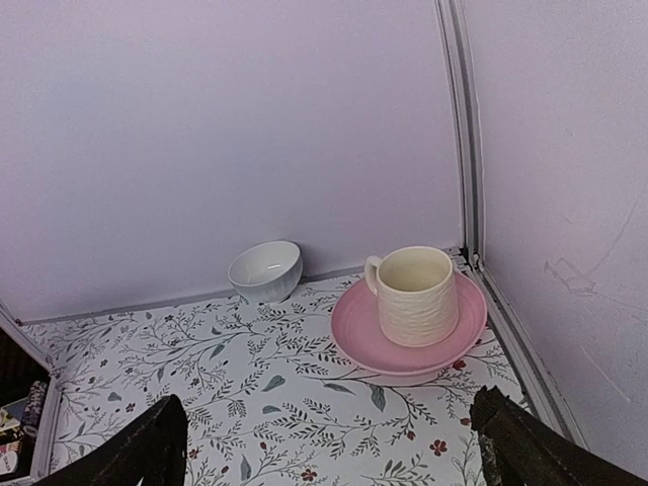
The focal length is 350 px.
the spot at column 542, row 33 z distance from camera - 23.3 cm.
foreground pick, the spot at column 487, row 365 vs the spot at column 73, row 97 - The spot at column 487, row 365.
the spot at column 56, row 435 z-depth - 34.8 cm.
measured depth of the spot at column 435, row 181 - 52.4 cm.
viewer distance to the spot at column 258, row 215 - 55.1 cm.
